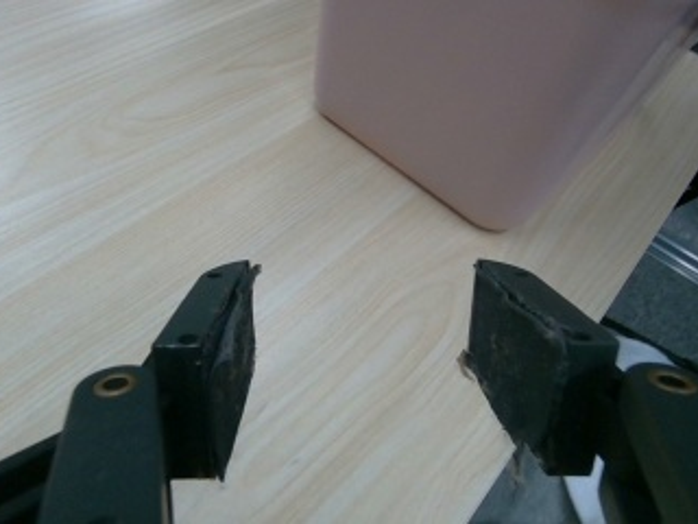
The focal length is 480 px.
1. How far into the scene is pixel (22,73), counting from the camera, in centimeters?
27.2 centimeters
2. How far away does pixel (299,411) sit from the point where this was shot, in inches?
7.3 inches
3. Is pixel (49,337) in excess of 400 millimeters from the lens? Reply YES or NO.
NO
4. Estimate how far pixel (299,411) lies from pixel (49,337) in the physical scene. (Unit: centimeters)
10.5 centimeters
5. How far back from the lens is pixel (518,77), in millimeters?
195 millimeters
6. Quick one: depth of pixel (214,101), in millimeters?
285 millimeters
